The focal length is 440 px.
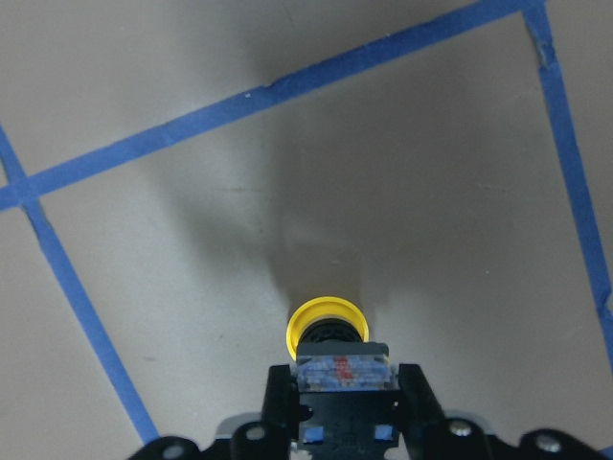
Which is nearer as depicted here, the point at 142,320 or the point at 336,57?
the point at 336,57

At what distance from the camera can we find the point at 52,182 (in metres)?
0.207

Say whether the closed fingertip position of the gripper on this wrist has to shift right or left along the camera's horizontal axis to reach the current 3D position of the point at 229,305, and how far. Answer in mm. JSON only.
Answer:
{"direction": "left", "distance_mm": 52}

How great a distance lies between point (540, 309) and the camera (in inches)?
8.80

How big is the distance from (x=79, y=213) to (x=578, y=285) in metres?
0.247

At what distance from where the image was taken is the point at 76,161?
8.08 inches

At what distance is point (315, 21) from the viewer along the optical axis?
195 mm

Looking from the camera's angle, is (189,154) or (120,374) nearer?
(189,154)

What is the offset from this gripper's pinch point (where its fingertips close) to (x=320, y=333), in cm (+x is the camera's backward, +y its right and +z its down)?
(-3.3, -0.8, -1.3)

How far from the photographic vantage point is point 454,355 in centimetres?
22.8

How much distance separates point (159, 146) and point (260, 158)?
4.7cm

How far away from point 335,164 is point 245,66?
2.35 inches

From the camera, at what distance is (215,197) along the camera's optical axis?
21.0 cm

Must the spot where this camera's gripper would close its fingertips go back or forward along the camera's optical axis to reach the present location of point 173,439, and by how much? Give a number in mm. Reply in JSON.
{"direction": "back", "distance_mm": 54}

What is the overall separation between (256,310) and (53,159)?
0.119m

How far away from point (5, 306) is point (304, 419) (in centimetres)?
16.9

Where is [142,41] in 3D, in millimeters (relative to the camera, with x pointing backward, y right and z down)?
(-196, -75, -83)

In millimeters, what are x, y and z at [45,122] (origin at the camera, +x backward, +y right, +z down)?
(-202, -121, -49)

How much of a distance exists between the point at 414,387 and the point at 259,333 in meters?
0.104

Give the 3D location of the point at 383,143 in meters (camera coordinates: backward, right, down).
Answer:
(-0.206, 0.034, -0.040)

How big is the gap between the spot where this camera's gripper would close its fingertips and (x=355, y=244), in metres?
0.076

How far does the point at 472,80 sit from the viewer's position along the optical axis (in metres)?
0.201

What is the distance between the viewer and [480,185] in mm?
210

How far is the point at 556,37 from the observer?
198 mm

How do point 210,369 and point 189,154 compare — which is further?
point 210,369
